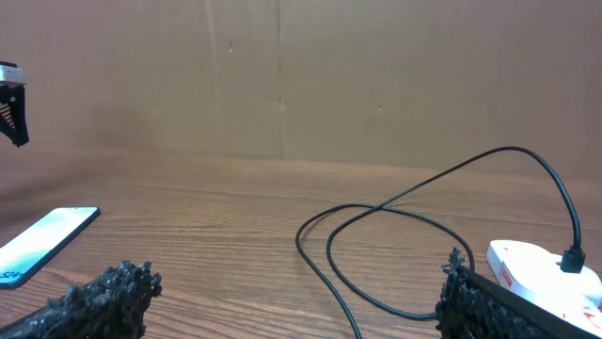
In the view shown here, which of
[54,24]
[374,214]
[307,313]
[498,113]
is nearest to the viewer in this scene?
[307,313]

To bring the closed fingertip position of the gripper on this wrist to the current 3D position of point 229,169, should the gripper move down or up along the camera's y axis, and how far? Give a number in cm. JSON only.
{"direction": "up", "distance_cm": 3.1}

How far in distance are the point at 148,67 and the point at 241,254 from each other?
1.594 ft

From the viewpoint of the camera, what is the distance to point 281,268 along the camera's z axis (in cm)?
36.1

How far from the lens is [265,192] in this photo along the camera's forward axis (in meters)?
0.529

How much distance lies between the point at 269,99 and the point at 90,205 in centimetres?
36.9

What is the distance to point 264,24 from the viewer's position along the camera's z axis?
567 millimetres

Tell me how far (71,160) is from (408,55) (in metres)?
0.744

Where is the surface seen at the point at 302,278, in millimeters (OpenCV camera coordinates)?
(5, 125, 346)

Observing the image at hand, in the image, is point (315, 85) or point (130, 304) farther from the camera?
point (315, 85)

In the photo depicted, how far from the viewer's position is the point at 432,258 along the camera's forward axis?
0.372 m

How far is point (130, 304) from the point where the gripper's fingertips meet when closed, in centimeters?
4.8

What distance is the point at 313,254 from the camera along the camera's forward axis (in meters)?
0.383

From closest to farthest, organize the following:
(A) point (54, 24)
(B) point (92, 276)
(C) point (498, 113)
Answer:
(B) point (92, 276) → (C) point (498, 113) → (A) point (54, 24)

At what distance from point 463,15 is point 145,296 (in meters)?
0.589

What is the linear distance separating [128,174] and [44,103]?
0.354 metres

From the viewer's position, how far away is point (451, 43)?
516mm

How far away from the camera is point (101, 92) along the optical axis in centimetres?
69.5

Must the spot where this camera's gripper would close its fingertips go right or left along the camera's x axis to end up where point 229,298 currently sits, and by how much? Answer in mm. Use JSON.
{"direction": "left", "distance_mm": 73}

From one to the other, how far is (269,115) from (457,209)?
388 mm

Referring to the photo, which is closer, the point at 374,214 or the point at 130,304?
the point at 130,304

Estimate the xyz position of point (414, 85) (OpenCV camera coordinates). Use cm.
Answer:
(21.2, -15.1, 55.5)

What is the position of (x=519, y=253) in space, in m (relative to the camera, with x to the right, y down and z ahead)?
(0.247, 0.096, 0.336)

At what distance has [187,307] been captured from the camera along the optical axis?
0.313 metres

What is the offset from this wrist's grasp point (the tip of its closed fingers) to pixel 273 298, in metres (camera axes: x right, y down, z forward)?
(-0.026, 0.103, 0.227)

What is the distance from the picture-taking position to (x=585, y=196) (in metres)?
0.497

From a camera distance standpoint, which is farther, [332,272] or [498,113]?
[498,113]
